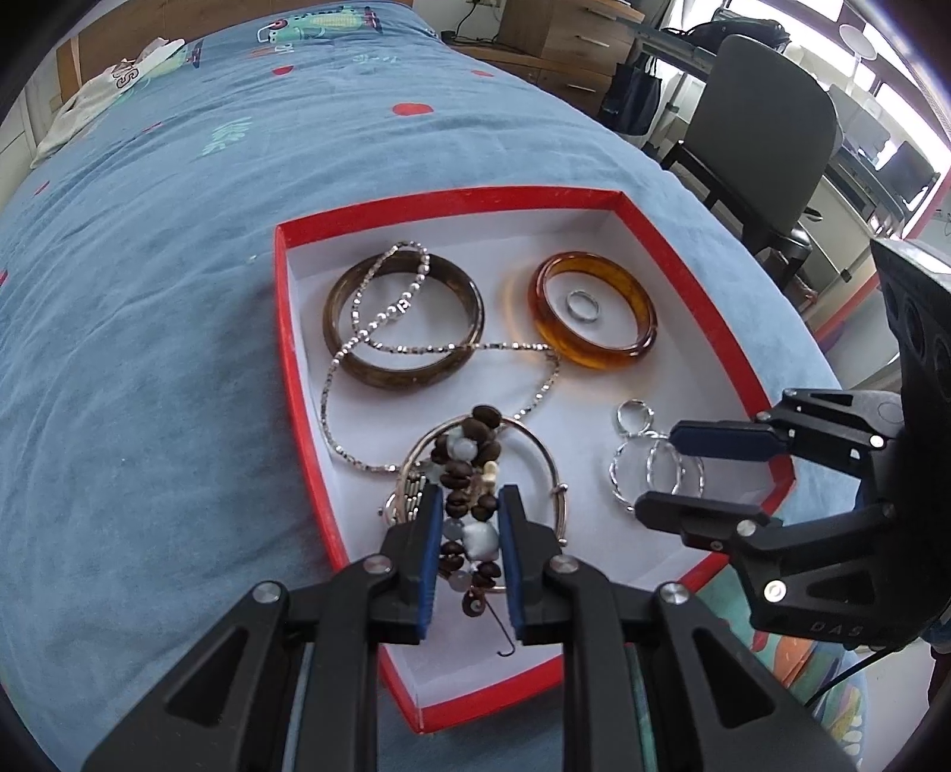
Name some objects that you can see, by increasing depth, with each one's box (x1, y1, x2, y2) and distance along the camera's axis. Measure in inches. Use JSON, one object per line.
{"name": "silver bangle", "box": [384, 415, 568, 546], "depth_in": 4.9}
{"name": "amber bangle", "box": [528, 252, 657, 369], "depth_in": 6.6}
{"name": "amber bangle", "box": [323, 251, 485, 391], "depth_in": 6.9}
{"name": "red and white box", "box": [275, 186, 793, 732], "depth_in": 7.1}
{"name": "silver ring", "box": [565, 289, 600, 324], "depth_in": 7.5}

